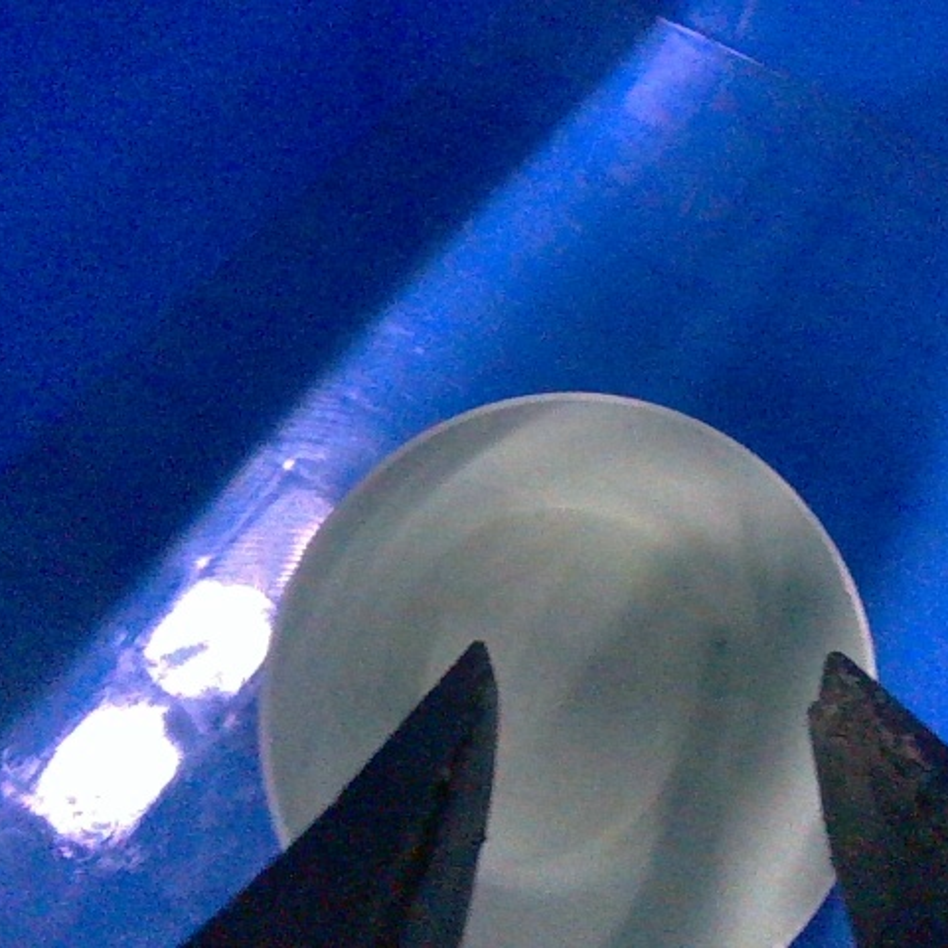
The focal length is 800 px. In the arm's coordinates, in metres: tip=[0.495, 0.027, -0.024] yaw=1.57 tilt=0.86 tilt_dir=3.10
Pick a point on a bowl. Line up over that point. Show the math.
Bowl: pixel (552, 654)
Spot straight below the gripper: (604, 715)
Offset right in the image ~ -0.013 m
Offset up in the image ~ 0.014 m
Image right, in the arm's axes = (cos(yaw), sin(yaw)) = (cos(1.57), sin(1.57)) = (0.001, 1.000)
Image up, in the arm's axes = (-sin(yaw), cos(yaw)) = (-1.000, 0.001)
Move = offset right * image right + offset up * image up = -0.013 * (0.001, 1.000) + 0.014 * (-1.000, 0.001) = (-0.014, -0.013) m
New position = tip + move = (0.495, 0.027) + (-0.014, -0.013) = (0.481, 0.014) m
Distance to move = sqrt((-0.014)**2 + (-0.013)**2) = 0.019 m
Already lined up (within 0.02 m)? 0.019 < 0.02, so yes
